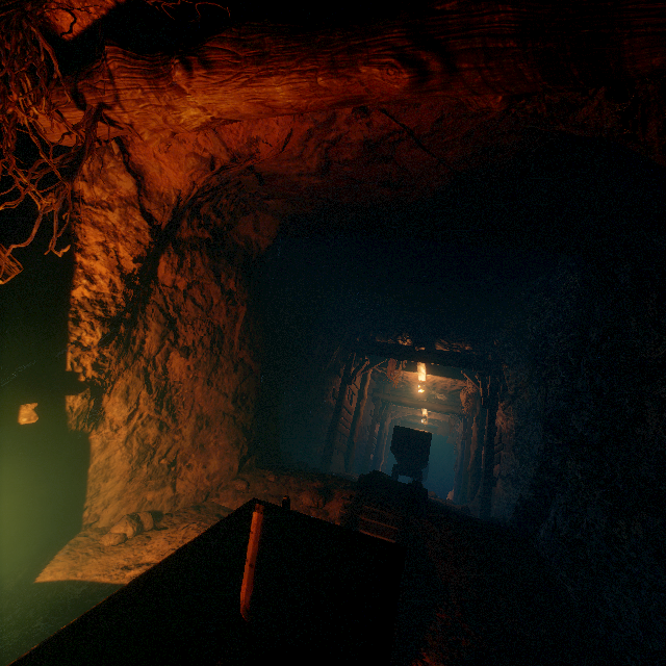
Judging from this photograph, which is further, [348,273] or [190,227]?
[348,273]

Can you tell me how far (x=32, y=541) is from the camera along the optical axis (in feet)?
10.9

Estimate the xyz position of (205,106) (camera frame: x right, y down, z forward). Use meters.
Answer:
(-0.65, -1.15, 1.69)

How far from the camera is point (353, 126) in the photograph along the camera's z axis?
294 centimetres

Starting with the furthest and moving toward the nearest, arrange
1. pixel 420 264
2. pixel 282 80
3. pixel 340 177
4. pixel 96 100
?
1. pixel 420 264
2. pixel 340 177
3. pixel 96 100
4. pixel 282 80

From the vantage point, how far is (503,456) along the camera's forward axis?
9695mm

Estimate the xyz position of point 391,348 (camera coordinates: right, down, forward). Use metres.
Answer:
(1.77, 0.45, 10.02)

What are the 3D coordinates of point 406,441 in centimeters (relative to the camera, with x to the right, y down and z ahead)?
(201, 298, 914)

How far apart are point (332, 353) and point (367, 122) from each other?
285 inches

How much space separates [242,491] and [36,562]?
232 centimetres

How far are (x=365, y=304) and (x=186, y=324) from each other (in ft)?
18.6

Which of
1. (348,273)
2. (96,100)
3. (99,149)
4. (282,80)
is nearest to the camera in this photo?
(282,80)

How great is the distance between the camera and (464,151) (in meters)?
2.94

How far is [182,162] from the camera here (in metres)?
3.07

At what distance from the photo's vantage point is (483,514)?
26.0 ft

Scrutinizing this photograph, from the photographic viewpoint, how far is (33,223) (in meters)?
2.46

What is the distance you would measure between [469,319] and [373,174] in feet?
19.8

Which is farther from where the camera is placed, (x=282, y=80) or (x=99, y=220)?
(x=99, y=220)

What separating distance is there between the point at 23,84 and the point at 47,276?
1640mm

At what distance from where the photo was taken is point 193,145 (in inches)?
118

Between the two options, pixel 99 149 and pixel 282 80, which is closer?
pixel 282 80

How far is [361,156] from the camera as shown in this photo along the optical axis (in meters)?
3.36

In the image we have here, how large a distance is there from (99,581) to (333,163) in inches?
190
